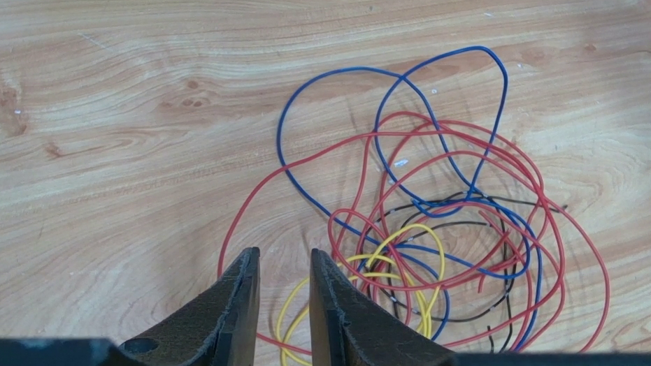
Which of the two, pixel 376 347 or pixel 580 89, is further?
pixel 580 89

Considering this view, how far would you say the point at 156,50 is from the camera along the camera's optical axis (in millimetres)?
243

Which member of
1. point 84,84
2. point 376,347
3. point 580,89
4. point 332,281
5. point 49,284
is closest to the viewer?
point 376,347

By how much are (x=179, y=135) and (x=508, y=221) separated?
19.2 cm

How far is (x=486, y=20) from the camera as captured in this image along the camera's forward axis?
1.039 ft

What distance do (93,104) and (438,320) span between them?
218 millimetres

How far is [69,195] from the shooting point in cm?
21.1

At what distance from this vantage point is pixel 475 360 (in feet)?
0.107

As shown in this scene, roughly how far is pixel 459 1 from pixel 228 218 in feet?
0.698

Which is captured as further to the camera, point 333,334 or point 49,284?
point 49,284

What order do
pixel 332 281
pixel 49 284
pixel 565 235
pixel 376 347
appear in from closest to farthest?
pixel 376 347 → pixel 332 281 → pixel 49 284 → pixel 565 235

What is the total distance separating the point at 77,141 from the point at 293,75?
122 mm

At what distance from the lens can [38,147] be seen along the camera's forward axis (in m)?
0.212

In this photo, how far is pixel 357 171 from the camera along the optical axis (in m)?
0.261

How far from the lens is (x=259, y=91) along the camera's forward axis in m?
0.255

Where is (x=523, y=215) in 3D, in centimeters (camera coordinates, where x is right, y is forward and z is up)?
(12.0, 28.8, -2.0)

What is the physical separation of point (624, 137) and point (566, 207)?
0.076 metres

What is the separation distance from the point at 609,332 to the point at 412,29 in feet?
0.728

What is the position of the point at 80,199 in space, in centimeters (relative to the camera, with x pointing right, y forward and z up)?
(-12.0, 21.2, -0.8)

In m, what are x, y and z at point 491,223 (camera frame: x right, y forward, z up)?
(0.097, 0.277, -0.024)

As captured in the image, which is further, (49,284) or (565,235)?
(565,235)

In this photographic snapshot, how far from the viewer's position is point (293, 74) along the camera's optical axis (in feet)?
0.866

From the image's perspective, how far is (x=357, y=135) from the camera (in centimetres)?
26.7
